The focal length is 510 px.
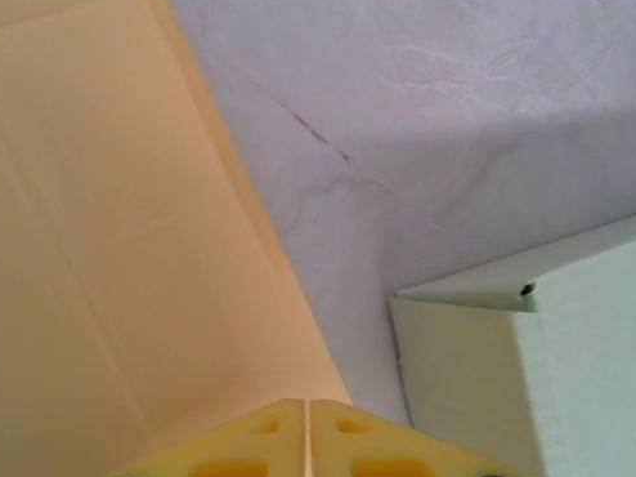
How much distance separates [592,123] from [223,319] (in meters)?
0.14

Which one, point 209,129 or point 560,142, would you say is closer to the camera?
point 209,129

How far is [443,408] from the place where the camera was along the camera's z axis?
4.63 inches

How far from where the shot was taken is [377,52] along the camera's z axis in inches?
5.10

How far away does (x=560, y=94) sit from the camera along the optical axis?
163mm

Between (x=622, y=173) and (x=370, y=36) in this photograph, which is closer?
(x=370, y=36)

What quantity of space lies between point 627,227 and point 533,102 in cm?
4.6

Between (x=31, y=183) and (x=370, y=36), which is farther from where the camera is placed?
(x=370, y=36)

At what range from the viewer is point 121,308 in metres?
0.10

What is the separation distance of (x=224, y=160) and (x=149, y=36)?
2.9 centimetres

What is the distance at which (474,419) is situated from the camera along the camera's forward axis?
0.358 ft

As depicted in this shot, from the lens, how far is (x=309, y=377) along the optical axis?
117mm

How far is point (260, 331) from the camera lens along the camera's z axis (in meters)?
0.11

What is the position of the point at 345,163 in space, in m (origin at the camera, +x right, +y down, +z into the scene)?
(0.007, -0.018, 0.124)

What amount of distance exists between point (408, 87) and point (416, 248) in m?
0.04

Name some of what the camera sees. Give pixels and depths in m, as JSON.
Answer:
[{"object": "orange sheet", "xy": [68, 248], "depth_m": 0.094}, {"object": "green box", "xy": [621, 364], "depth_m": 0.106}]

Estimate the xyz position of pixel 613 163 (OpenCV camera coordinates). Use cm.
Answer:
(10.1, -2.6, 17.4)

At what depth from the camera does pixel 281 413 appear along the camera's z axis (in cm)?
8.3
